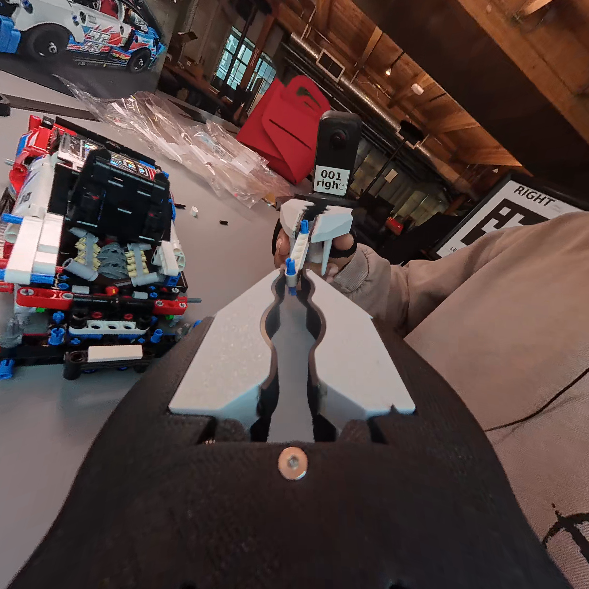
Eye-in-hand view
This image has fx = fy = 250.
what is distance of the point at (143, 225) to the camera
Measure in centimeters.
About 18.0 cm.
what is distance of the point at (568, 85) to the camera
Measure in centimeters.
About 289.4 cm.
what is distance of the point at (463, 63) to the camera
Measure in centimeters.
About 311.5 cm.
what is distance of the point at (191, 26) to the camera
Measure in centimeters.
About 398.6 cm.
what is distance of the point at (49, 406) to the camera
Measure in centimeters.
About 12.4 cm.
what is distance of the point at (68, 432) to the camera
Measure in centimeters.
About 12.1 cm.
